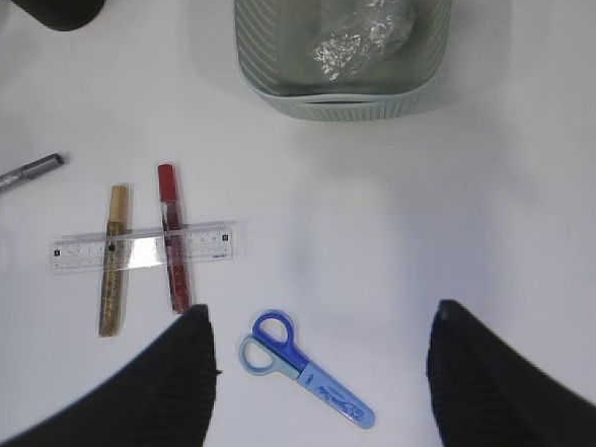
Prompt: Moving left or right — which one takes the gripper toward the blue scissors located at (x=291, y=362)?
Response: left

Prompt: Would the gripper fingertips overshoot the blue scissors located at (x=291, y=362) given a forward move of 300 mm? Return a boolean.
Response: true

Prompt: To get the silver glue pen located at (x=43, y=165) over to the blue scissors located at (x=291, y=362), would it have to go right or left in the image?
Response: right

Prompt: Would the fingertips undershoot the silver glue pen located at (x=43, y=165) if the gripper advanced 800 mm? Return a boolean.
Response: false

Prompt: which way vertically in the image should the gripper go to move toward the blue scissors located at (x=291, y=362), down or up?
Response: down

